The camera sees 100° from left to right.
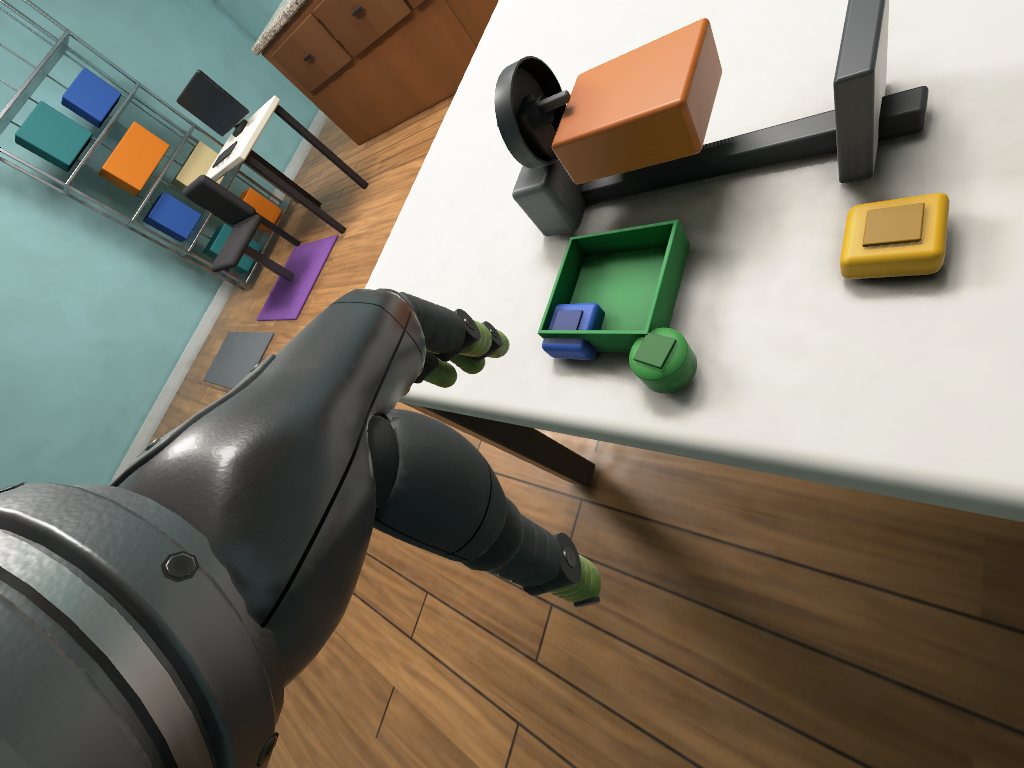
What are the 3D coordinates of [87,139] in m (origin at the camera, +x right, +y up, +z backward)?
(-3.036, 1.749, -3.102)

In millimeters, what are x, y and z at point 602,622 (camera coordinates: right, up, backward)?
(218, -574, -1045)

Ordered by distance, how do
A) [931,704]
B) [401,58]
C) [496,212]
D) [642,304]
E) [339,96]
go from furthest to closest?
[339,96] > [401,58] > [931,704] > [496,212] > [642,304]

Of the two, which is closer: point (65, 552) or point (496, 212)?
point (65, 552)

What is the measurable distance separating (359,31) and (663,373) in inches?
132.71

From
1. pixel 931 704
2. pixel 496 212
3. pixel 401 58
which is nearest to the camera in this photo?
pixel 496 212

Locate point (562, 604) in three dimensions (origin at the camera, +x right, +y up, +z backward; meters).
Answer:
(0.130, -0.569, -1.119)

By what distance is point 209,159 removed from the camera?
143.84 inches

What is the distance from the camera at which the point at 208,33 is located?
405.8 centimetres

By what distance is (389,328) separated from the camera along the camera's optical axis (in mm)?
119

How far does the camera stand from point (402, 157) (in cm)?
303.8

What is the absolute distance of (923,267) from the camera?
0.263 meters

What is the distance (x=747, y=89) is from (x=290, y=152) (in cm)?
546.4

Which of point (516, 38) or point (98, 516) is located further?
point (516, 38)

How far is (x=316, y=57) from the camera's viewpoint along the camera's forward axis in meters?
2.968

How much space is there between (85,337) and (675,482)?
474.4 cm

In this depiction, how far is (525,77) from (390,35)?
2.993 metres

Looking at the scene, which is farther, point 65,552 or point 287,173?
point 287,173

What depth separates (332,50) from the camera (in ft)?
9.422

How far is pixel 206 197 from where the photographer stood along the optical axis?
2.799m

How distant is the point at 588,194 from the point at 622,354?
0.202 meters

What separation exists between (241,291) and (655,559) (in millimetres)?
4429

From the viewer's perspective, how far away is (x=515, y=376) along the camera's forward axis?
0.446 metres
